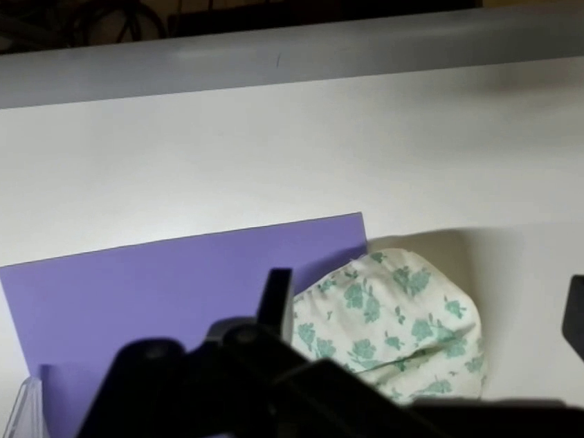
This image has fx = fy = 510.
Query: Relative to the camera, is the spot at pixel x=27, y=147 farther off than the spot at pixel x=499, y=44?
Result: Yes
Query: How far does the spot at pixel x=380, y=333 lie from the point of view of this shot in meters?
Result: 0.294 m
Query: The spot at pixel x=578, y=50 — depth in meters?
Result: 0.303 m
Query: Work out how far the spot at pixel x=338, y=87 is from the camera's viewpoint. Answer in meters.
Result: 0.324 m
